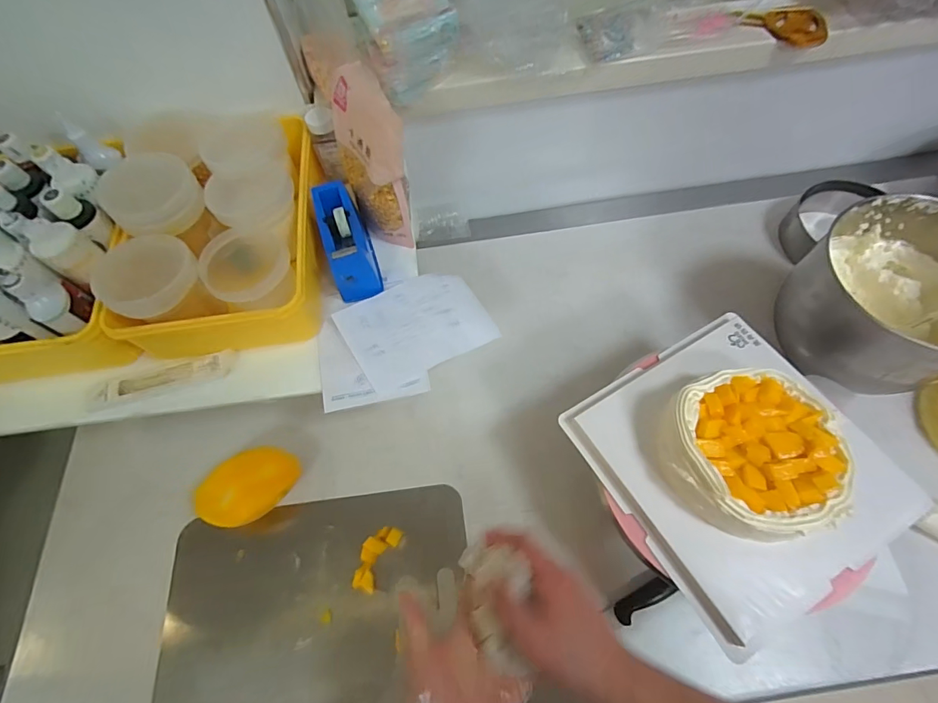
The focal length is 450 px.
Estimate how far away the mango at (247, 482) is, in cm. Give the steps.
Edges: (208, 523), (283, 449)
Physical span ≈ 14.6 cm
Apparent span = sqrt((283 - 208)^2 + (523 - 449)^2) = 105 px
Distance = focal length * physical span / apparent span = 450 * 14.6 / 105 = 62.6 cm
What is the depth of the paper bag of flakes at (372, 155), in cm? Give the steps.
Edges: (356, 61), (387, 242)
Physical span ≈ 23.2 cm
Apparent span = sqrt((387 - 356)^2 + (242 - 61)^2) = 184 px
Distance = focal length * physical span / apparent span = 450 * 23.2 / 184 = 56.7 cm
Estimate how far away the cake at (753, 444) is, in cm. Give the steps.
Edges: (657, 459), (853, 460)
Physical span ≈ 20.3 cm
Apparent span = sqrt((853 - 657)^2 + (460 - 459)^2) = 196 px
Distance = focal length * physical span / apparent span = 450 * 20.3 / 196 = 46.6 cm
